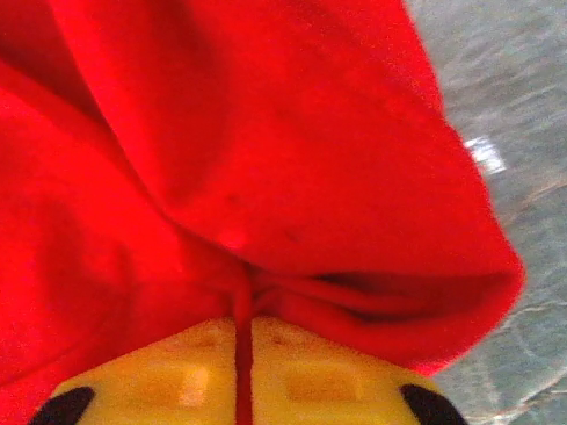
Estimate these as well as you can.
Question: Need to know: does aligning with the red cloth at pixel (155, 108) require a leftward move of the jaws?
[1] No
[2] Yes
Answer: 2

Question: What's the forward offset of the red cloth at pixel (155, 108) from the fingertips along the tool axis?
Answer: 0.3 in

